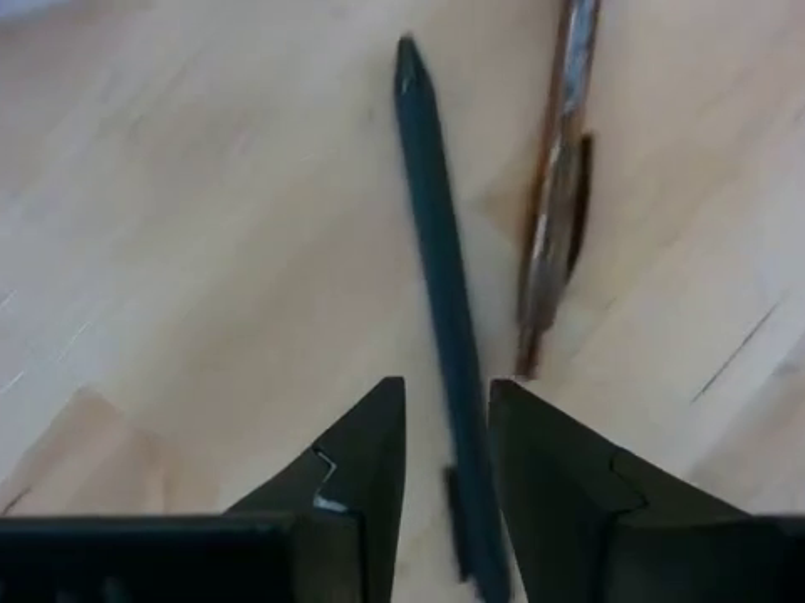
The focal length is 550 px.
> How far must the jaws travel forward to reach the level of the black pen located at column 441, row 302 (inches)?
around 1.0 inches
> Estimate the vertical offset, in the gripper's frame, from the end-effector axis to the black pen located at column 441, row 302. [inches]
0.5 inches up
